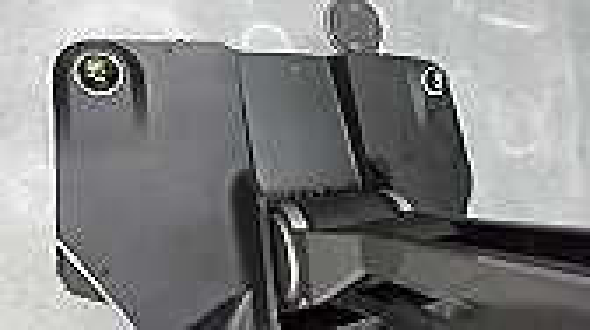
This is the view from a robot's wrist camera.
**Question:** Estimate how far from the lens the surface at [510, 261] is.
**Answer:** 18.1 cm from the camera.

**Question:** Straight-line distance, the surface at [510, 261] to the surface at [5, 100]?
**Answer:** It comes to 78.9 cm.

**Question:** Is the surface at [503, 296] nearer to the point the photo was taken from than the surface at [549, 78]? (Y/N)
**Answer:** Y

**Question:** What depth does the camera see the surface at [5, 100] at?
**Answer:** 58.5 cm from the camera.

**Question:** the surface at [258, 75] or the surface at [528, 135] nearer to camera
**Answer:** The closer one is the surface at [258, 75].

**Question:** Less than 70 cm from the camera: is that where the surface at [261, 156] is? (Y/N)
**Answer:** Y

